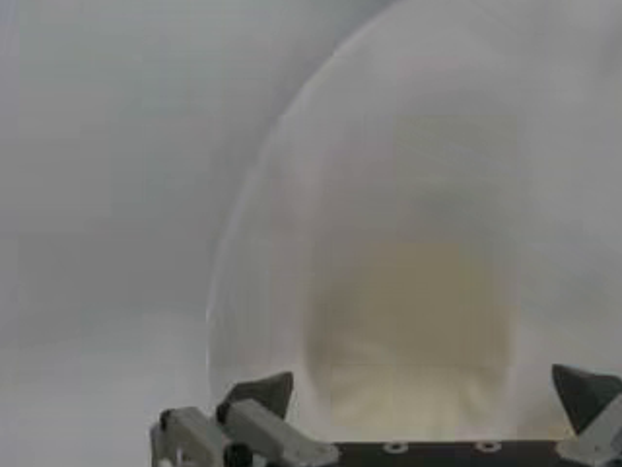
**Tell me the distance from the viewpoint to the spot at column 253, row 279. Answer in mm. A rough figure will do. Format: JSON**
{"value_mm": 234}

**Give me the range from the camera to the spot at column 34, row 181. Answer in mm. A rough figure will do. Format: JSON**
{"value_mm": 248}

**is the spot at column 278, row 238 further away than 530 mm from cam
Format: JSON**
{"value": false}

**Along the viewing direction, how far away is the spot at column 372, row 156 (mm)? A rough figure will do. Format: JSON**
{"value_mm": 241}

**Tell me the distance from the viewpoint to the spot at column 72, row 394. Answer in mm. A rough figure will do. Format: JSON**
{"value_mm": 253}

**What's the 3D distance the spot at column 372, row 156 to the spot at column 72, row 394 (mm)? A rough figure will do. Format: JSON**
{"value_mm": 143}

